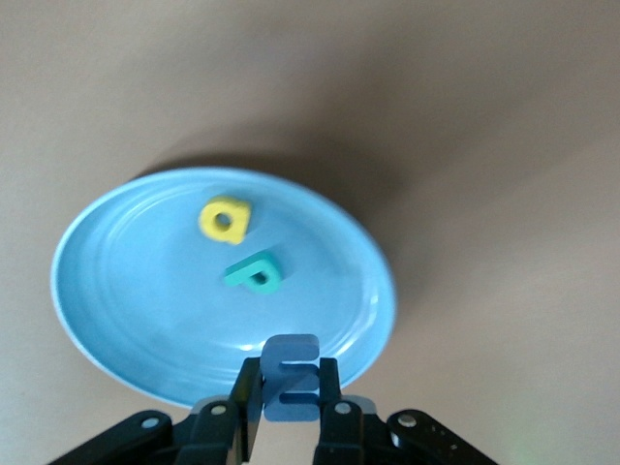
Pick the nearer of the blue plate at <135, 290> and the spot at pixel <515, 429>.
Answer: The blue plate at <135, 290>
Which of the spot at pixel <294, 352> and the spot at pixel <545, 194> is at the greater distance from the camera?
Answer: The spot at pixel <545, 194>
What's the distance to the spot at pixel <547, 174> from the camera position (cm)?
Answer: Approximately 20 cm
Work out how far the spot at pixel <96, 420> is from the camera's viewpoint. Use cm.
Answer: Approximately 32 cm
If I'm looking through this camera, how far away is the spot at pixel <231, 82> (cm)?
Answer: Approximately 17 cm
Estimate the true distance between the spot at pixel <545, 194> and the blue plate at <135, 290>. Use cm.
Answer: Approximately 25 cm
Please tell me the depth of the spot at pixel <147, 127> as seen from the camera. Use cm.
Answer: Approximately 18 cm
